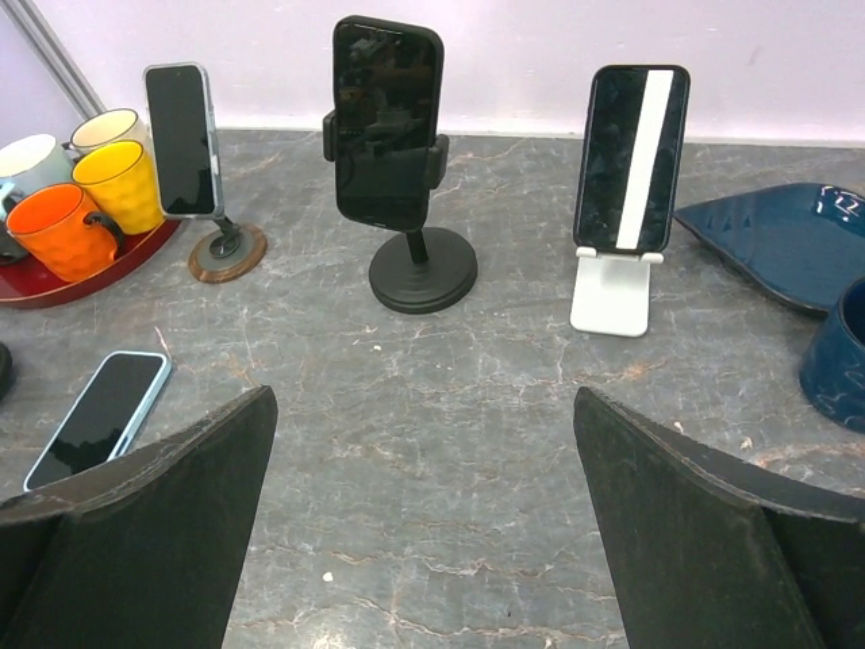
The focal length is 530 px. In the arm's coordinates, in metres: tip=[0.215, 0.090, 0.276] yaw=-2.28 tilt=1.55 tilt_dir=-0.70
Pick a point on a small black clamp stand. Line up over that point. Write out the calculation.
Small black clamp stand: at (419, 277)
Where the gripper would land: (493, 605)
Offset right in the image ≈ -0.049 m
Offset up in the image ≈ 0.292 m
Image right, in the arm's axes = (cos(yaw), sin(yaw)) = (cos(-2.28), sin(-2.28)) = (-0.651, -0.759)
Image up, in the arm's axes = (-sin(yaw), cos(yaw)) = (0.759, -0.651)
Move = offset right · image right + offset up · image up = -0.049 · (-0.651, -0.759) + 0.292 · (0.759, -0.651) = (0.254, -0.153) m
New position = tip + move = (0.215, 0.090) + (0.254, -0.153) = (0.469, -0.063) m
Length of the move = √(0.254² + (-0.153)²) = 0.297 m
Lined up before the move (within 0.02 m)? 0.297 ≥ 0.02, so no
